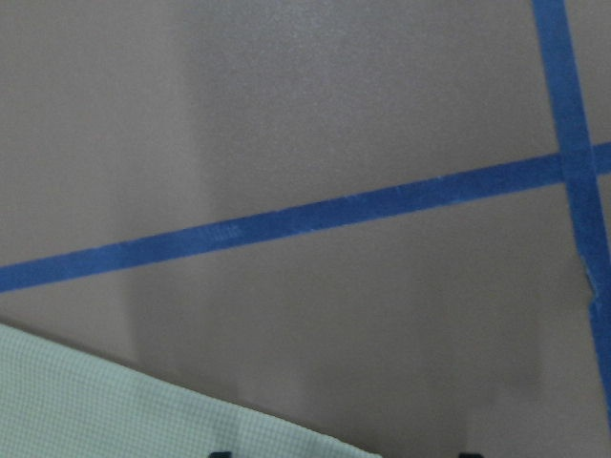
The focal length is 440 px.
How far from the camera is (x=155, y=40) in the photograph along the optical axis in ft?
0.526

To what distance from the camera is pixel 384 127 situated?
15.3 centimetres

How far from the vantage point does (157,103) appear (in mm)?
161

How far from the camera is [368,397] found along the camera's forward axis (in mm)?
158

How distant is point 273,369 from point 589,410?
0.110 metres

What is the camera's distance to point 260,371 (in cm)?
16.2

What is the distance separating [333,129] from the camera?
15.4cm

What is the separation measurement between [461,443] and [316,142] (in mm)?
117

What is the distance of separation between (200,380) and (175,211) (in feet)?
0.208

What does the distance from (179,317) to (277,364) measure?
40 millimetres

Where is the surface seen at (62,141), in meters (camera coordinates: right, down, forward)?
(-0.092, -0.032, 0.166)

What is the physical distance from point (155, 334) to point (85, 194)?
59 millimetres

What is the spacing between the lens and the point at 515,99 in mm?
148

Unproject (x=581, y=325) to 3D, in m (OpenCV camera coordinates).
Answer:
(0.093, 0.033, 0.149)

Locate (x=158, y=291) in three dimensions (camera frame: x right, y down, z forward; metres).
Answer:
(-0.055, 0.024, 0.164)

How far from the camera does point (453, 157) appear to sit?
0.493 ft

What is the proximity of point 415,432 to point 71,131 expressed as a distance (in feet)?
0.549

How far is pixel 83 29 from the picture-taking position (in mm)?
163
